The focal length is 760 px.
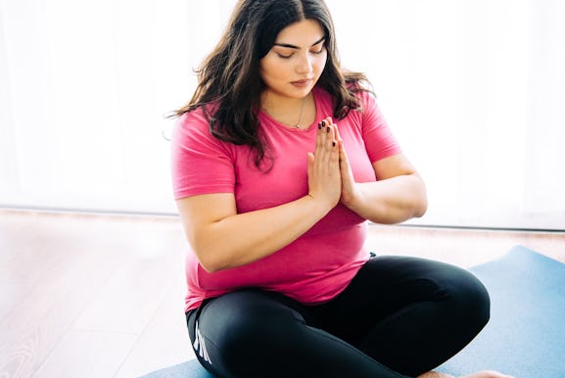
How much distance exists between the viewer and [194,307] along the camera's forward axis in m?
1.90

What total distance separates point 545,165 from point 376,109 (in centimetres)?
108

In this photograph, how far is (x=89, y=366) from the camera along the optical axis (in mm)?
2078

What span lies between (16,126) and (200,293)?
5.59 feet

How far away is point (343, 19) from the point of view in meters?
2.81

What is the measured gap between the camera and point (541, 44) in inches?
105

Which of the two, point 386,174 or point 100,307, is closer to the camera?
point 386,174

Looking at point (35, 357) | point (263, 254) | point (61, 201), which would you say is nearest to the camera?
point (263, 254)

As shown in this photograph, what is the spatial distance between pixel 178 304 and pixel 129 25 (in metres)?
1.19

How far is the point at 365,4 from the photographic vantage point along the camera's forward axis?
2773 millimetres

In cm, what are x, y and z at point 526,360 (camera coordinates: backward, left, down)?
(-198, -64, 45)

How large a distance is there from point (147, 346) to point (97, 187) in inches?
48.8

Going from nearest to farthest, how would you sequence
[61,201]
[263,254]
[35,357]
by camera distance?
[263,254], [35,357], [61,201]

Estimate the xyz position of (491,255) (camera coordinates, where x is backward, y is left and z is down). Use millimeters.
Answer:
(-2687, -741, 235)

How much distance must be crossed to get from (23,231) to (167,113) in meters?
0.76

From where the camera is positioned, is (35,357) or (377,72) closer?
(35,357)

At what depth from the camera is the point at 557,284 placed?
2.41 meters

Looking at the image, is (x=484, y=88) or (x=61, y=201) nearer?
(x=484, y=88)

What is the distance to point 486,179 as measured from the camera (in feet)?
9.46

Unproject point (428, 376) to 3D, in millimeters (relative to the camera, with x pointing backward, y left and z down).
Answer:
(-1875, -362, 466)

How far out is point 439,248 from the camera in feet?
9.13

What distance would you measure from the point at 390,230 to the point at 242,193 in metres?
1.29

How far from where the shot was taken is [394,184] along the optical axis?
1898 millimetres
